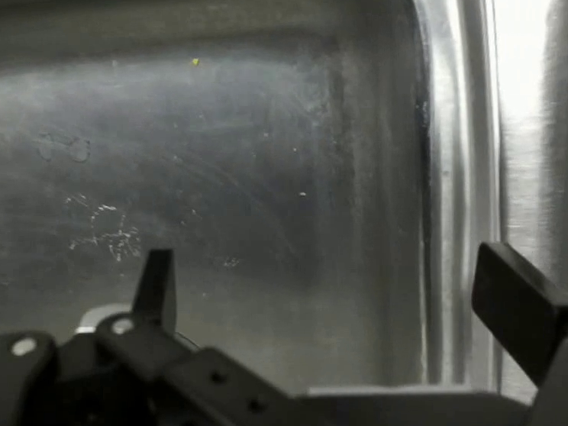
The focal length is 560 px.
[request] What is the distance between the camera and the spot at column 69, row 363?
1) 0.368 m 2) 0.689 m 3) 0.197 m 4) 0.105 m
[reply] 4
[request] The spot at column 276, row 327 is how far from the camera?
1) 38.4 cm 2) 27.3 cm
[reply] 1
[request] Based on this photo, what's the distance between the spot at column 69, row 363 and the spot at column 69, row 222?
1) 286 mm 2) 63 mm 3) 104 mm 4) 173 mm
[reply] 1
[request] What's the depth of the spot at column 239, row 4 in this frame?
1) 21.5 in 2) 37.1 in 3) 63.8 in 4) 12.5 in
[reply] 4
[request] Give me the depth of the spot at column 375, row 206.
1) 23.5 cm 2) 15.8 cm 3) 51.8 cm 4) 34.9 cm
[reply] 4
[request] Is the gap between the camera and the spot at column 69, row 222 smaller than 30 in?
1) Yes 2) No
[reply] 1
